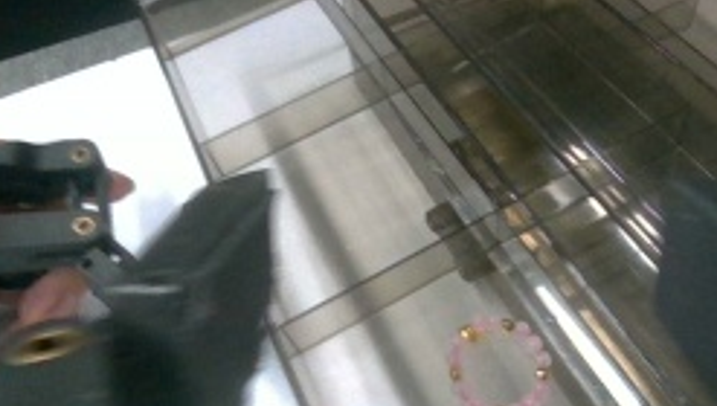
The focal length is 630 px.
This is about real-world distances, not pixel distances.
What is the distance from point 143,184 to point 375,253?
124 mm

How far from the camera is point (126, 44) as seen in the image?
1337 millimetres

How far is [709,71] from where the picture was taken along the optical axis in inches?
10.22

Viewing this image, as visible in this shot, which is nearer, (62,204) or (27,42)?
(62,204)

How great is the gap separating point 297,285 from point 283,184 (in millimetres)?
56

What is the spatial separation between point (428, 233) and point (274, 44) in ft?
0.342

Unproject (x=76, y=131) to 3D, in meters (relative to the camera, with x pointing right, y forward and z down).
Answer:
(-0.148, 0.342, -0.038)

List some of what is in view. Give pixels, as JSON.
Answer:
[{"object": "pink bead bracelet", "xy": [500, 372]}]

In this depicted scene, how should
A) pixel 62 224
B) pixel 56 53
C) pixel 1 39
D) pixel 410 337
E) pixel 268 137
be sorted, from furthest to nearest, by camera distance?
1. pixel 56 53
2. pixel 1 39
3. pixel 410 337
4. pixel 268 137
5. pixel 62 224

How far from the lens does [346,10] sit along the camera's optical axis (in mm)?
259

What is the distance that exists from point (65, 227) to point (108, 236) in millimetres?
11

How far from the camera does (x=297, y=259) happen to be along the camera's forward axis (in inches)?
10.73

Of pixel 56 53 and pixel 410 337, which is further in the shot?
pixel 56 53

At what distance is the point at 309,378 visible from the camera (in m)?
0.240

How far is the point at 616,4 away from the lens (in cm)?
28.2

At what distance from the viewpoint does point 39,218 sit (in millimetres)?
176

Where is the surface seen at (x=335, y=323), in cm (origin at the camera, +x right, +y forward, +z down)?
(-0.6, 16.9, 3.2)

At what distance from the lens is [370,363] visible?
24.0 cm
